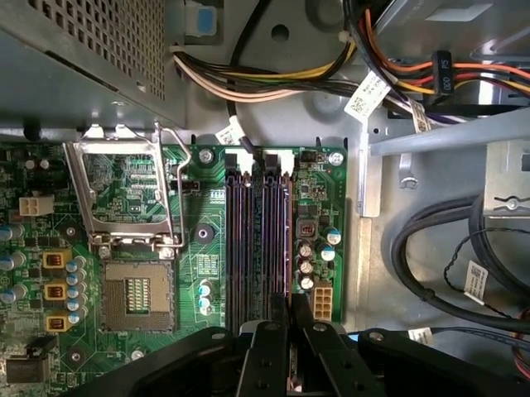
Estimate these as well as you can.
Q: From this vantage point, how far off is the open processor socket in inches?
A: 7.4 inches or so.
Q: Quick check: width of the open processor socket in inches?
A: 1.5 inches
